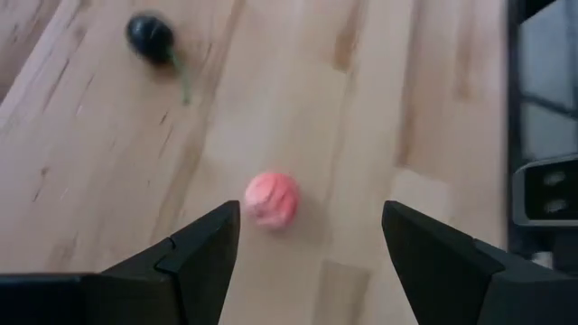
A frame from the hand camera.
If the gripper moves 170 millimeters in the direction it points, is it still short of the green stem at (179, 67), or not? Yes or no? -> No
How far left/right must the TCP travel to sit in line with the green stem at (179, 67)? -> 8 centimeters to the left
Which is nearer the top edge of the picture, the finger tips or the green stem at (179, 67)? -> The green stem at (179, 67)
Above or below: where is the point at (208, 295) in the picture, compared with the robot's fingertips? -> Below
